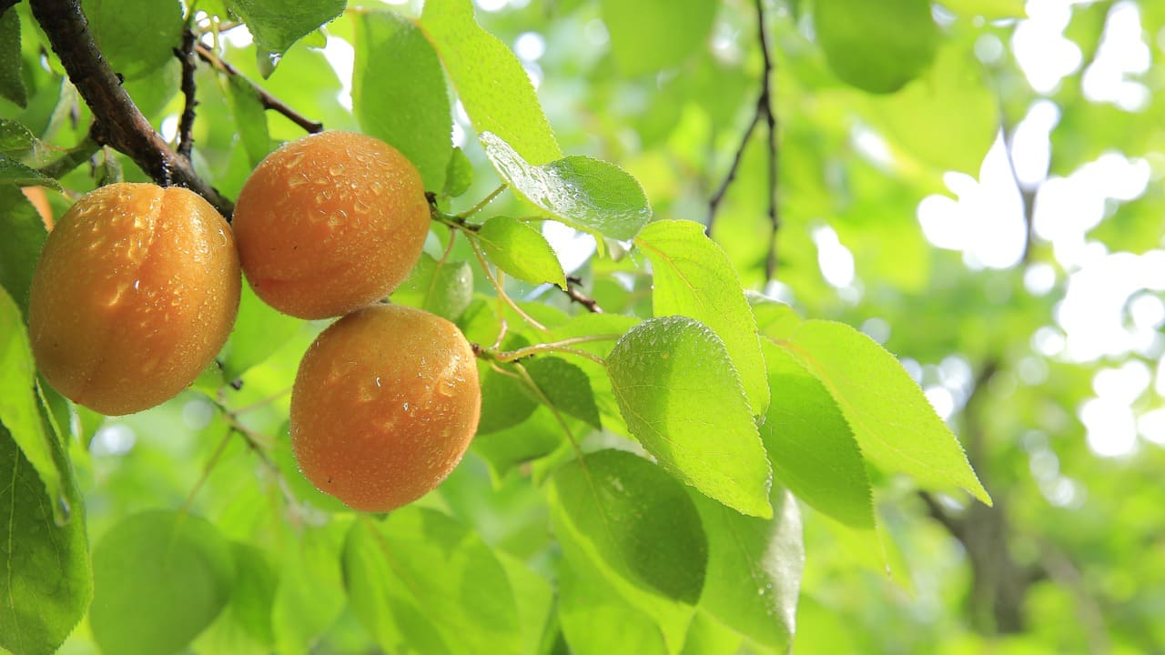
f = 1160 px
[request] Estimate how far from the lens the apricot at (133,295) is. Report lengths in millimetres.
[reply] 224 mm
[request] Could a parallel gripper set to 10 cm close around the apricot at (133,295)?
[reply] Yes
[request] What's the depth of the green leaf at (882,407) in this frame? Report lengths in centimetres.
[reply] 28.2 cm
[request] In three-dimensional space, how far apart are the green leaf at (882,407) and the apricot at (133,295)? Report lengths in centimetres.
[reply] 17.2 cm
